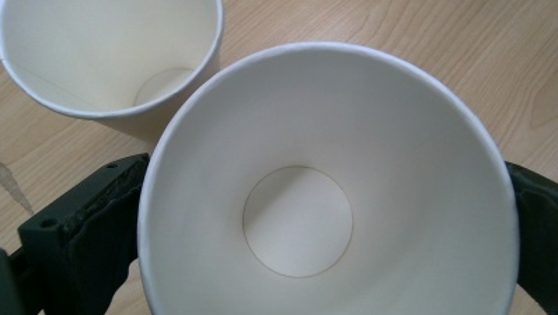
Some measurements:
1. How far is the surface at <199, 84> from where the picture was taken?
Approx. 8.9 cm.
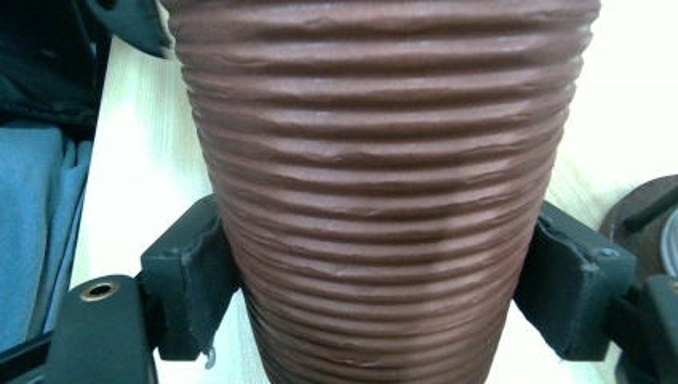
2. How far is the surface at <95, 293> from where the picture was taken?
Approx. 6.3 cm.
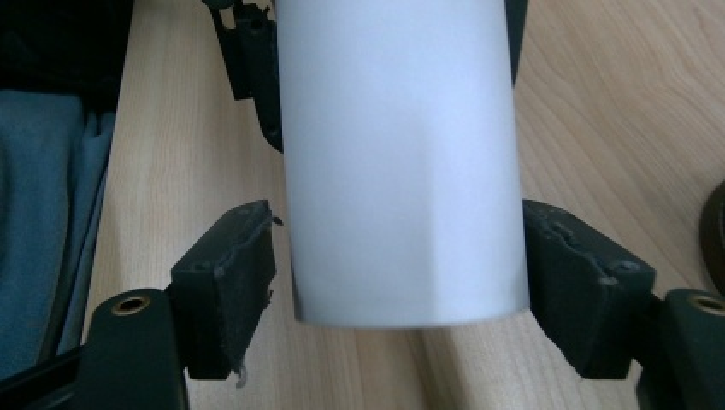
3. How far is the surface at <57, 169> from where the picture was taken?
Approx. 17.9 cm.
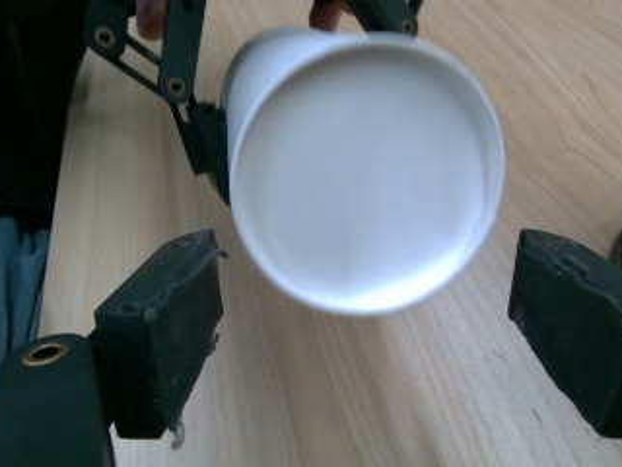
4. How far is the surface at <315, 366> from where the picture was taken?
Approx. 18.5 cm.
